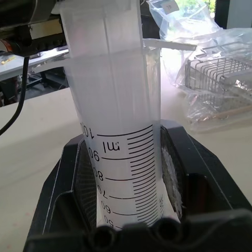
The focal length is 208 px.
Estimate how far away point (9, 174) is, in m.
0.347
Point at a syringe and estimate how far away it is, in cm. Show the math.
Position in the image: (117, 132)
Edges: (78, 115), (160, 108)
Size in pixels = sqrt((160 - 78)^2 + (115 - 108)^2) = 82 px
True size: about 3.2 cm
Depth = focal length * true size / size in pixels = 208 * 3.2 / 82 = 8.1 cm
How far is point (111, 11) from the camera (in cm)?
6.5
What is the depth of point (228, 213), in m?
0.060
